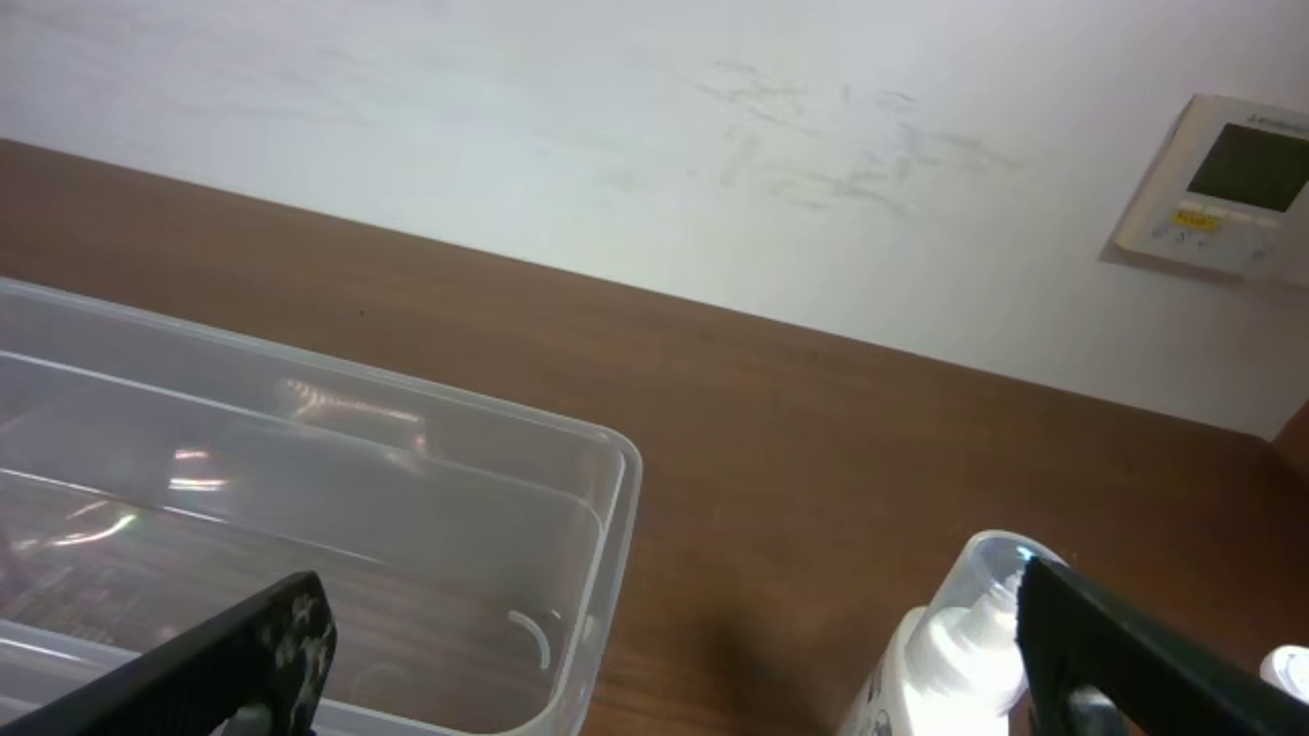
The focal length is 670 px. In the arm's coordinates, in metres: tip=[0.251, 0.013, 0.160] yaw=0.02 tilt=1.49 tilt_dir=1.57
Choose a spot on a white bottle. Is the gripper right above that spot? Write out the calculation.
White bottle: at (948, 683)
Where the gripper would land: below the image
Error right in the image ≈ 0.095 m
Error up in the image ≈ 0.046 m
Image right, in the arm's axes = (cos(yaw), sin(yaw)) = (cos(0.02), sin(0.02)) = (1.000, 0.020)
Image up, in the arm's axes = (-sin(yaw), cos(yaw)) = (-0.020, 1.000)
Move = error right * image right + error up * image up = 0.095 * (1.000, 0.020) + 0.046 * (-0.020, 1.000) = (0.094, 0.048) m
Goal = tip + move = (0.251, 0.013) + (0.094, 0.048) = (0.345, 0.061) m
Distance to move = sqrt(0.094^2 + 0.048^2) = 0.106 m
Lined up (within 0.02 m)? 0.106 >= 0.02, so no
